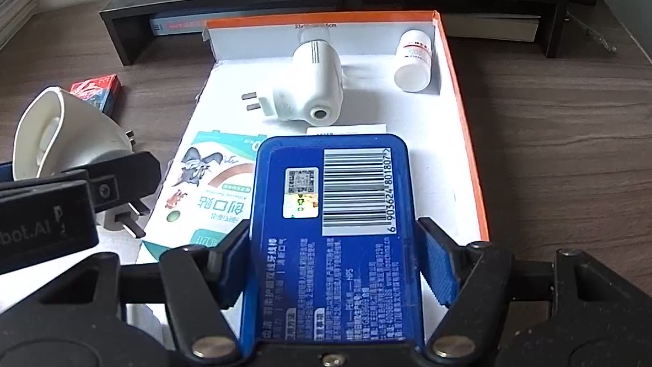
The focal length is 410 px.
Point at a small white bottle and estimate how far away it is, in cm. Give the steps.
Location: (414, 62)
Endpoints: (395, 59), (432, 63)
Size in pixels = √((432 − 395)² + (63 − 59)²) = 37 px
Actual size ≈ 3.1 cm
Distance from the camera = focal length × actual size / size in pixels = 410 × 3.1 / 37 = 34.4 cm
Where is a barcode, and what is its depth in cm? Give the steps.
Location: (337, 229)
Endpoints: (322, 192), (393, 191)
Size in pixels = √((393 − 322)² + (192 − 191)²) = 71 px
Actual size ≈ 2.3 cm
Distance from the camera = focal length × actual size / size in pixels = 410 × 2.3 / 71 = 13.3 cm
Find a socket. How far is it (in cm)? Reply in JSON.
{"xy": [55, 137], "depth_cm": 14.6}
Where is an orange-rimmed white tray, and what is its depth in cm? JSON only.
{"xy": [463, 141], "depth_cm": 25.6}
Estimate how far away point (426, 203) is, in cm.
27.6
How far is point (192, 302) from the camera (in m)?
0.07
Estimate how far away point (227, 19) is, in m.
0.39
